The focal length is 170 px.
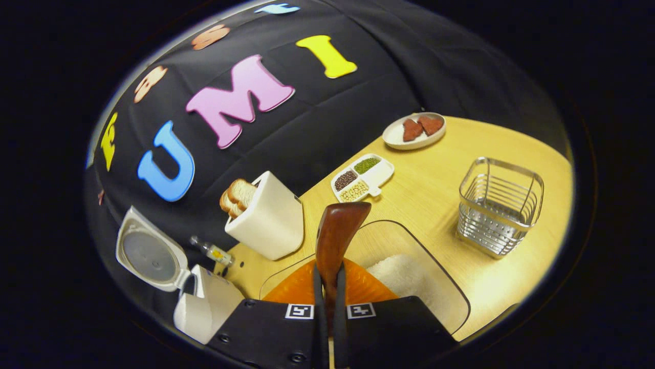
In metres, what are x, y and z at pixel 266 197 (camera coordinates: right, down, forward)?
(-0.139, 0.024, 0.348)

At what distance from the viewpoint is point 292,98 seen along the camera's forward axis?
1.672ft

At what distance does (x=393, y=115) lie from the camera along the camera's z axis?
65.1 cm

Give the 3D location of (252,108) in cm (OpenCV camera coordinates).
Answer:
(-27.7, -32.6, 48.3)

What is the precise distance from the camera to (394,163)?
38.1 cm

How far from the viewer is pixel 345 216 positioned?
0.095m

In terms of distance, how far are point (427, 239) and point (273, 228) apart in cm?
28.9

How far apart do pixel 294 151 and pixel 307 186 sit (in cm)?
17.0

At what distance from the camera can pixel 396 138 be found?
44.1 cm

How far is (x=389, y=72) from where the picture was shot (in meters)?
0.557

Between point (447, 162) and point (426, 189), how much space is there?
90 millimetres

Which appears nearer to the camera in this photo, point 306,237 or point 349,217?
point 349,217

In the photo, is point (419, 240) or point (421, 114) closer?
point (419, 240)

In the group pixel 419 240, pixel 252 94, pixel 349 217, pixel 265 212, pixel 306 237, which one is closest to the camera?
pixel 349 217

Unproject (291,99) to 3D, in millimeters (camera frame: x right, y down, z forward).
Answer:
(-134, -368, 511)

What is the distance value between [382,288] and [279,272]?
13.13 inches

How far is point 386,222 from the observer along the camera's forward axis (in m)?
0.272

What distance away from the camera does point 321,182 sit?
0.551 m

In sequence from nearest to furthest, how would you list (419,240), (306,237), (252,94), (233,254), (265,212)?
1. (419,240)
2. (265,212)
3. (306,237)
4. (252,94)
5. (233,254)

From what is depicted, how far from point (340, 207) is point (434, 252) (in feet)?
0.598

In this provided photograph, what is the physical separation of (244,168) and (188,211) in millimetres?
386

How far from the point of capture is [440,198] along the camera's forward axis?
0.754ft

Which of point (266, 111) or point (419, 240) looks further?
point (266, 111)
